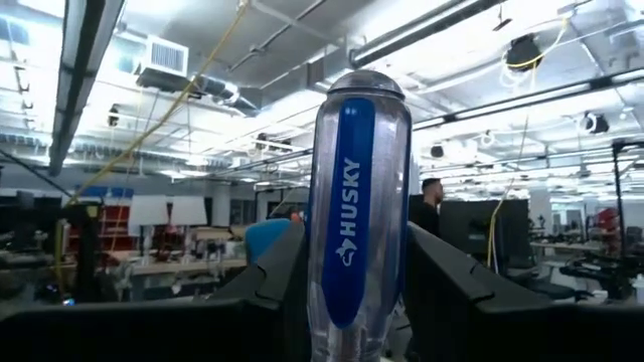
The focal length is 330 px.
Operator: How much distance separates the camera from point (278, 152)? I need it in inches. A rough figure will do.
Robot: About 191 inches.
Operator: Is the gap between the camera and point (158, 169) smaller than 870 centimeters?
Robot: Yep.
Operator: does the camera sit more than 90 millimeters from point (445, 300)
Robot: Nope.
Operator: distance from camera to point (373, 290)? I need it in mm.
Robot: About 89 millimeters.
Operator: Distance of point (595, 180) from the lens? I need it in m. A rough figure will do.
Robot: About 3.99 meters.
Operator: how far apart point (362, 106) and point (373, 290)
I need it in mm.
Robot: About 51 millimeters.
